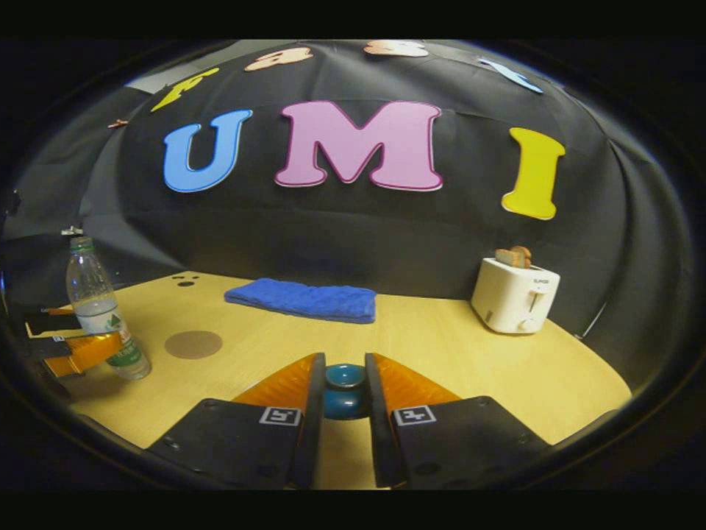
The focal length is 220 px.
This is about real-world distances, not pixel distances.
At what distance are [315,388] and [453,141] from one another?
1.816ft

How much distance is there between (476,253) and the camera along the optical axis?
1.577 ft

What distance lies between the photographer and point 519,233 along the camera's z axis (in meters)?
0.436

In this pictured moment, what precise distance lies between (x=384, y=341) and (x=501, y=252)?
36.6cm

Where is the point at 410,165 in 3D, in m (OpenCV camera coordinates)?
(0.127, -0.249, 0.425)

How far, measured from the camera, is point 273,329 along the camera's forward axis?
35.1 cm

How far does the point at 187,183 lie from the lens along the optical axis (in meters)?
0.476

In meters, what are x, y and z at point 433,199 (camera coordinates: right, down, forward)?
(0.179, -0.168, 0.449)

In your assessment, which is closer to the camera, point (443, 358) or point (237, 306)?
point (443, 358)

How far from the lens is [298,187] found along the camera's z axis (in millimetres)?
467

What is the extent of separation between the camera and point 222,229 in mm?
525

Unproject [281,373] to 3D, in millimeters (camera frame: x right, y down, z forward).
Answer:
(-40, 68, 106)

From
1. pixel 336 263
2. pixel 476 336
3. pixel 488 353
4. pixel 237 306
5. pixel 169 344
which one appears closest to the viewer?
pixel 169 344

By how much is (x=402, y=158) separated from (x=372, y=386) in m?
0.477

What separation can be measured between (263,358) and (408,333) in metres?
0.249

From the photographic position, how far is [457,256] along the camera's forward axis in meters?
0.492

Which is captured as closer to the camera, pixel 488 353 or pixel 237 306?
pixel 488 353

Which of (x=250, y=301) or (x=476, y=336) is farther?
(x=250, y=301)

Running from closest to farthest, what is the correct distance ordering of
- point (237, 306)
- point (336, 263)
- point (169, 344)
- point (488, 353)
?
point (169, 344), point (488, 353), point (237, 306), point (336, 263)

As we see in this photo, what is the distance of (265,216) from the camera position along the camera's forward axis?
50.0 cm

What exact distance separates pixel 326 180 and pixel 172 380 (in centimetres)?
50.3

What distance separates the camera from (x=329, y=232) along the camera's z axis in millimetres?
505

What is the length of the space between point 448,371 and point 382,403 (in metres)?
0.236
